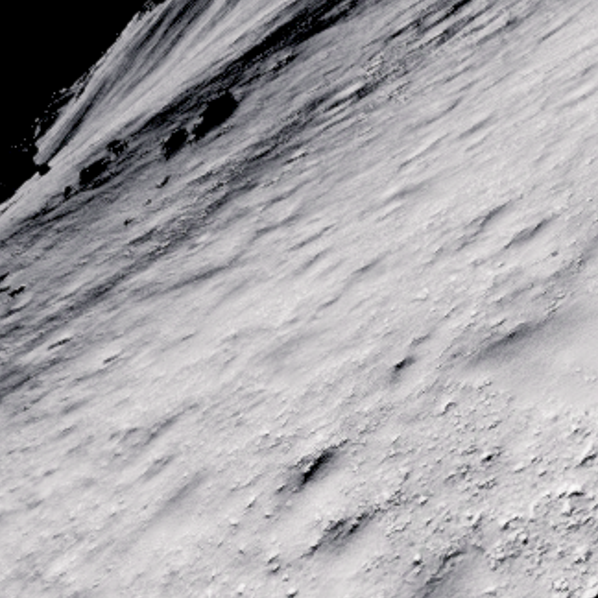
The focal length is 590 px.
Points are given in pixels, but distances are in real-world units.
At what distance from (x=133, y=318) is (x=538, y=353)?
463 inches

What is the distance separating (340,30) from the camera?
93.2 ft

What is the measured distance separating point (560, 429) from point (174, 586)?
13.5ft

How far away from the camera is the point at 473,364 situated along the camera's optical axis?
575cm

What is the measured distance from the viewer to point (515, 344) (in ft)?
18.3

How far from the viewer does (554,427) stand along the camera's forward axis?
4.48 metres

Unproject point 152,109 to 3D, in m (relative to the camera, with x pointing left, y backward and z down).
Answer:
(9.03, -38.63, -12.00)

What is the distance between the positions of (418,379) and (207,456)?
3158mm

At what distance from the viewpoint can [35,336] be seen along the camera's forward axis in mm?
18709

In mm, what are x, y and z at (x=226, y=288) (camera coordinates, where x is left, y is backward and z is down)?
(1518, -13208, -233)

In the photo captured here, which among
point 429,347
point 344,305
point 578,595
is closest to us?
point 578,595

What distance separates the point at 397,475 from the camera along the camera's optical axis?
525cm

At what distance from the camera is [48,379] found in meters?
15.1

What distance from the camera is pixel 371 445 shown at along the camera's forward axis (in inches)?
229

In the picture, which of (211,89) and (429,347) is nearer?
(429,347)

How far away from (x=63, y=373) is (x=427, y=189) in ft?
31.8

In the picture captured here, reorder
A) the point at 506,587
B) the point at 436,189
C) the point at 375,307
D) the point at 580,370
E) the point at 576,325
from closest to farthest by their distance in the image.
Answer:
the point at 506,587 → the point at 580,370 → the point at 576,325 → the point at 375,307 → the point at 436,189

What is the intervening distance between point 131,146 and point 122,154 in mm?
659

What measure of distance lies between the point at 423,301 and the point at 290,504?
3.00 metres

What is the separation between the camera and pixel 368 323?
25.9 ft

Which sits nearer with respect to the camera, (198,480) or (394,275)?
(198,480)

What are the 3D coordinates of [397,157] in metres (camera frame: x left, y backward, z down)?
(-2.30, -13.27, -3.23)

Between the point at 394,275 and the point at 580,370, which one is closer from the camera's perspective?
the point at 580,370
